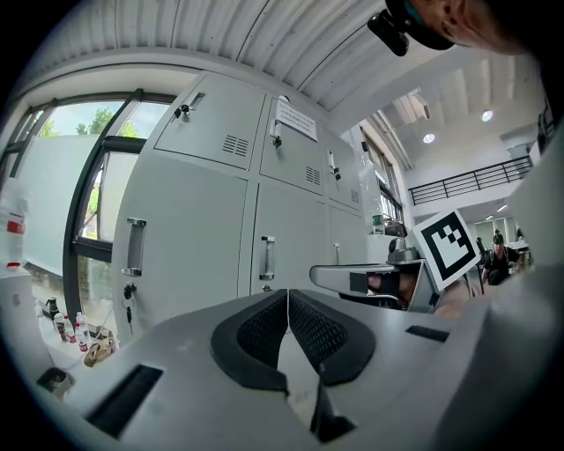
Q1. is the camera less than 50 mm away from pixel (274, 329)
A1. no

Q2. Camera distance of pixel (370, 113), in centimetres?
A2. It's about 106.9 cm away.

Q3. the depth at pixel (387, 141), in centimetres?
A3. 362.7 cm.

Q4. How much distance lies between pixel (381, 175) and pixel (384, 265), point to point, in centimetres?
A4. Somewhere around 459.7 cm.

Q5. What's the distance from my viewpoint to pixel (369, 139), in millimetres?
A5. Estimated at 3674 mm.

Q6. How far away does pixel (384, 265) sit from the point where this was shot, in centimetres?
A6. Its depth is about 12.0 cm.

